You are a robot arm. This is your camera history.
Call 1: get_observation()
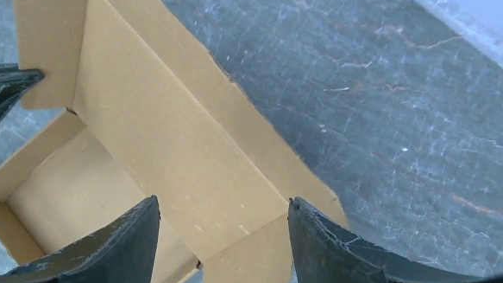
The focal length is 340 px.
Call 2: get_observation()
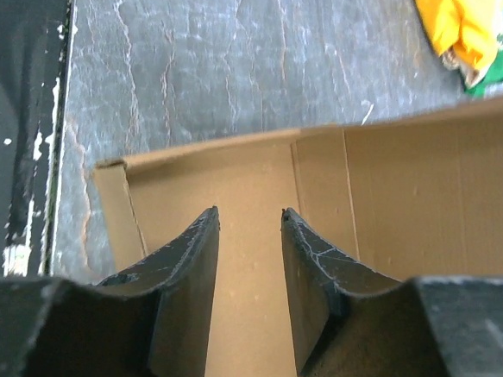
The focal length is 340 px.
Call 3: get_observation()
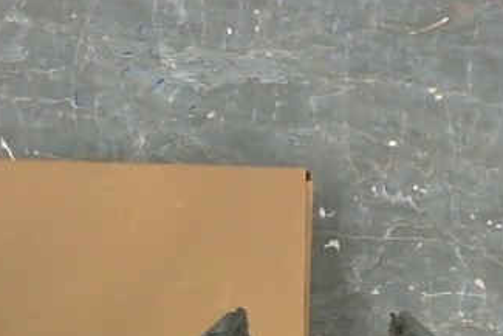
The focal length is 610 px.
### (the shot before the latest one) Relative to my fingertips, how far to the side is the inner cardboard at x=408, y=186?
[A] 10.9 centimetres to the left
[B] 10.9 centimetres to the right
B

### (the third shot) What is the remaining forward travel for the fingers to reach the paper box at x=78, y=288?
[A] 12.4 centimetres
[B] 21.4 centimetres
A

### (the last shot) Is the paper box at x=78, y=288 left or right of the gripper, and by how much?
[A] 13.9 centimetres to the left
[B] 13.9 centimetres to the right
A

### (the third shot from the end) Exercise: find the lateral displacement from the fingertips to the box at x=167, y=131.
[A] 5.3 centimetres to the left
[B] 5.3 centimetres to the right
A

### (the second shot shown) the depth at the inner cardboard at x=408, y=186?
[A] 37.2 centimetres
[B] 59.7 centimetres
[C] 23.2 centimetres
C

